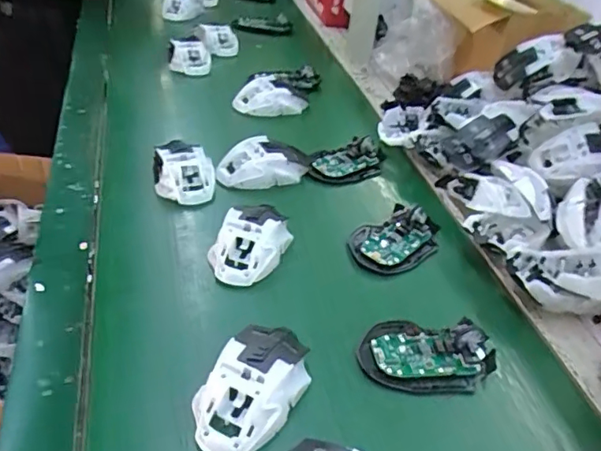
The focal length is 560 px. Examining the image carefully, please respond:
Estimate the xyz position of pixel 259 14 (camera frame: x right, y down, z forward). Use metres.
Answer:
(-0.076, -0.397, 1.046)

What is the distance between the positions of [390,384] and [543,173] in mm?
334

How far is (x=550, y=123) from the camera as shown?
2.119 feet

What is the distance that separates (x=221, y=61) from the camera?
2.995ft

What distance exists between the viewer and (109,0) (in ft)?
3.719

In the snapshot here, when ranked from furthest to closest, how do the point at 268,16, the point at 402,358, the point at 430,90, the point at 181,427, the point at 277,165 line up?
the point at 268,16 > the point at 430,90 > the point at 277,165 > the point at 402,358 > the point at 181,427

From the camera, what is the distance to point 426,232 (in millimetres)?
608

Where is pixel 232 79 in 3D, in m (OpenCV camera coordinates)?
(-0.116, -0.248, 0.942)

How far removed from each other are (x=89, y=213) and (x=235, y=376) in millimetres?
276

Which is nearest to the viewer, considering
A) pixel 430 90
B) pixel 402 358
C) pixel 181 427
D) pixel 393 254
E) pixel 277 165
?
pixel 181 427

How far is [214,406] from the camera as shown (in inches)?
15.62

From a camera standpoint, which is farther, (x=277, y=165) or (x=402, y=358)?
(x=277, y=165)

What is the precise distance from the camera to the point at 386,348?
46.9 cm

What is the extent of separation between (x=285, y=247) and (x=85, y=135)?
0.308 m

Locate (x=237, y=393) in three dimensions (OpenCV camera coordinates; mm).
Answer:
(-46, 121, 402)

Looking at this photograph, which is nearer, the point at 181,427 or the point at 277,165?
the point at 181,427

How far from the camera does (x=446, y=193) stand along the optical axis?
681 mm

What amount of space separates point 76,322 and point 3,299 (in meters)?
0.467

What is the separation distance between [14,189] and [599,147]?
3.047 feet

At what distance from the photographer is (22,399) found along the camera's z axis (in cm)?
40.7

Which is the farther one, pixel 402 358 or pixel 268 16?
pixel 268 16

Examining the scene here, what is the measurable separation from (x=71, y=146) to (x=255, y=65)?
394 mm

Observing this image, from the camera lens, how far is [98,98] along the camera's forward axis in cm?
76.5
